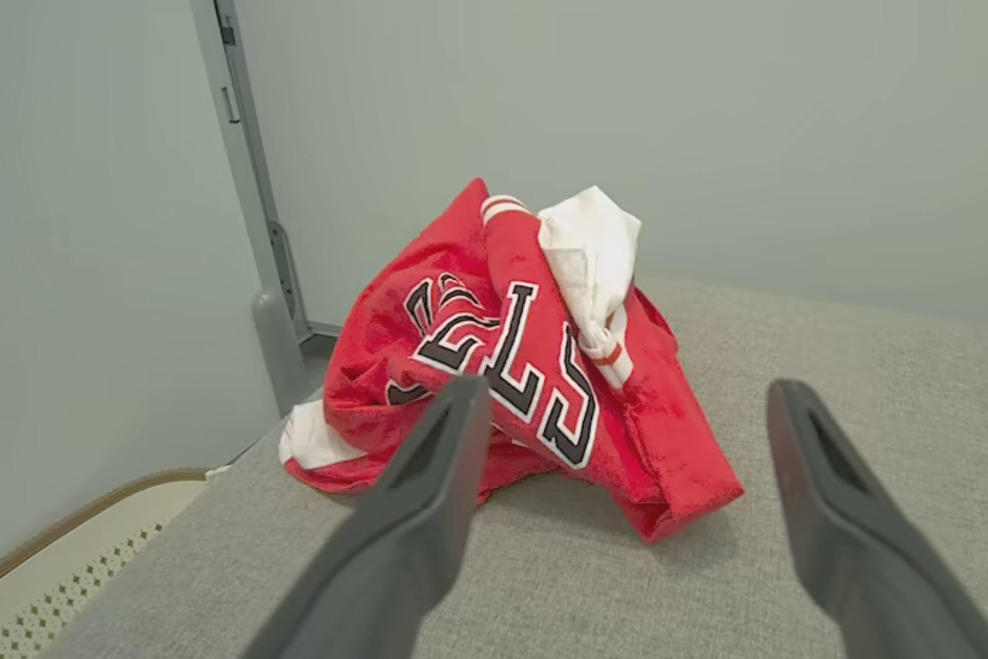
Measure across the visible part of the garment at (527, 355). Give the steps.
Actual size ≈ 13.5 cm
Endpoints: (508, 483), (551, 208)
Size in the image = √((551 − 508)² + (483 − 208)²) = 278 px
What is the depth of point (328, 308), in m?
1.021
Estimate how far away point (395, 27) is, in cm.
78.5
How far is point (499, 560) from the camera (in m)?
0.288
